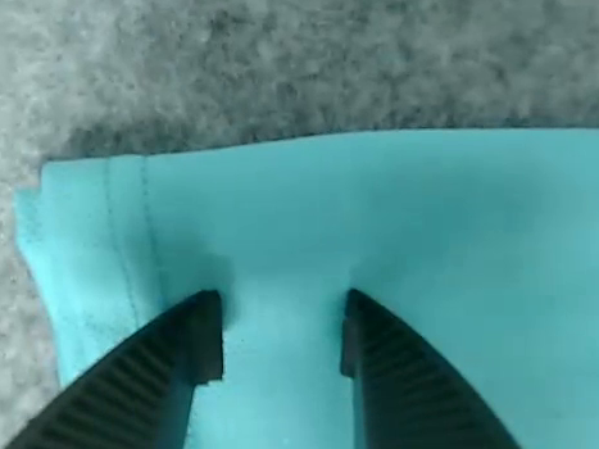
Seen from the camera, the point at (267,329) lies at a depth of 123 mm.
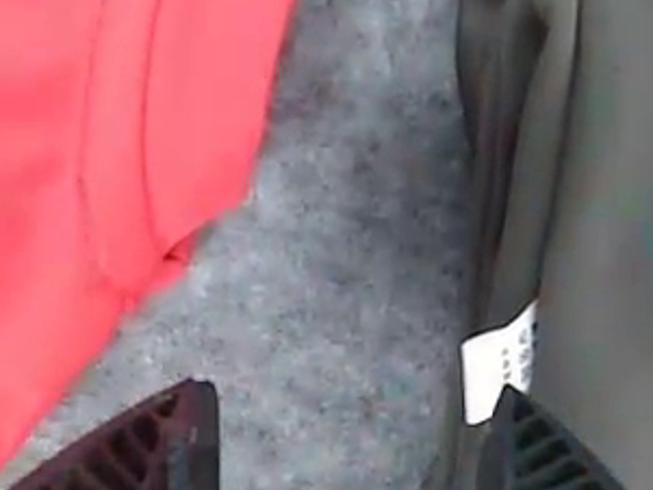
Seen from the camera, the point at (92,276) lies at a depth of 152 mm.
